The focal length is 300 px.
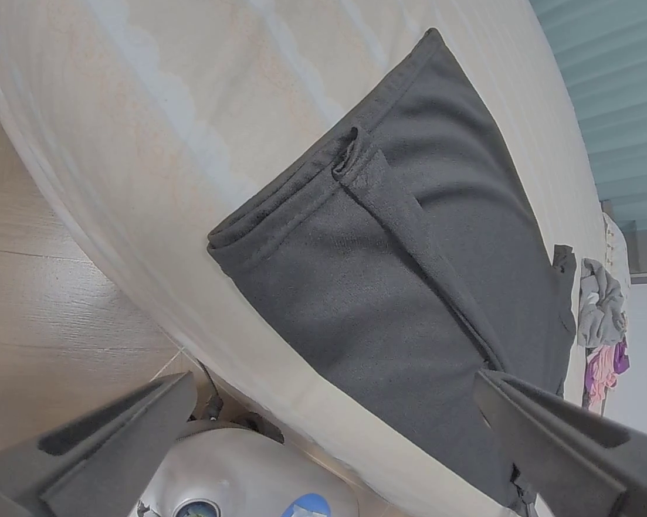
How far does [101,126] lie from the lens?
0.103m

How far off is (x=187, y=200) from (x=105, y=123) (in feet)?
0.160

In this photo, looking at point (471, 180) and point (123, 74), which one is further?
point (471, 180)

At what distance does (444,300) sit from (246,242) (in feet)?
0.491

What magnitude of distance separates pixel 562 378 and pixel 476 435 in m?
0.365

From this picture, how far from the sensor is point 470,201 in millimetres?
243

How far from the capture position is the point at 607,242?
1084 millimetres

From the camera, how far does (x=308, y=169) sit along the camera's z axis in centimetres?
15.0

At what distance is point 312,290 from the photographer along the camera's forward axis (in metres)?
0.151

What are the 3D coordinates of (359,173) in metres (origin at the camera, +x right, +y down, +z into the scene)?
(0.020, -0.047, 0.164)

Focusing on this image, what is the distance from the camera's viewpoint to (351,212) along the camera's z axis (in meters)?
0.162

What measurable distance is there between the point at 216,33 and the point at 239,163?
0.223ft

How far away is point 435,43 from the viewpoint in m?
0.235

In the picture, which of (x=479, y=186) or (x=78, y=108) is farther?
(x=479, y=186)

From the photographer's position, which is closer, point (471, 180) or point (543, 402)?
point (543, 402)

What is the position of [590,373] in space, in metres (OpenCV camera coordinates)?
(0.753, 0.347, 0.662)

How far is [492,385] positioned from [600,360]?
3.162 feet

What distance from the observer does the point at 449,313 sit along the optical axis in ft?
0.699

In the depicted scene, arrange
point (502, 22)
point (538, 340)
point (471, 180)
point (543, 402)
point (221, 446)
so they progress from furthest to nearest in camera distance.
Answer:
point (502, 22), point (538, 340), point (221, 446), point (471, 180), point (543, 402)

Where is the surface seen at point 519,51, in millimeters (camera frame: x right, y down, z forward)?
(399, -415, 462)

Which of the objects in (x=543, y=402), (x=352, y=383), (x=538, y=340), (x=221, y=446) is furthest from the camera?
(x=538, y=340)

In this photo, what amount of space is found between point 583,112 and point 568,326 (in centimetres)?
138.1

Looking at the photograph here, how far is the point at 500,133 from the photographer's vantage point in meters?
0.288
